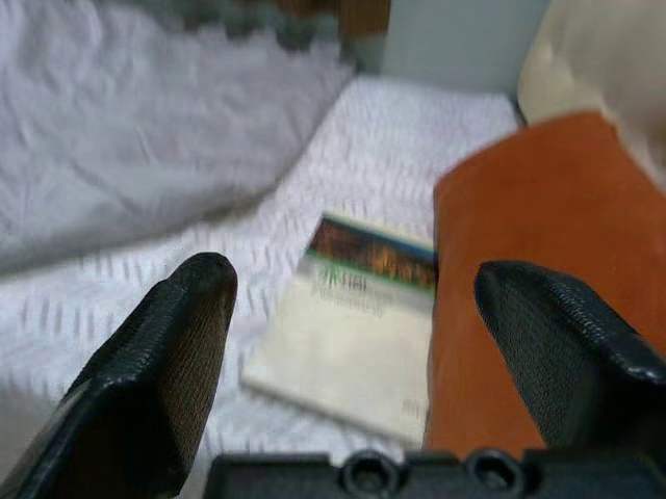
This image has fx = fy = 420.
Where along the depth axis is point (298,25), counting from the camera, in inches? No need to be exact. That's 41 in.
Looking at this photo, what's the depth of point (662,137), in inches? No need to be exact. 18 in.
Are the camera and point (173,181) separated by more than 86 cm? no
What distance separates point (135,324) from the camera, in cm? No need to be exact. The depth is 7 cm.
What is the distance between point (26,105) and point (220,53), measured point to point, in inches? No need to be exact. Estimated: 17 in.
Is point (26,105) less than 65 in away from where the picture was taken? yes
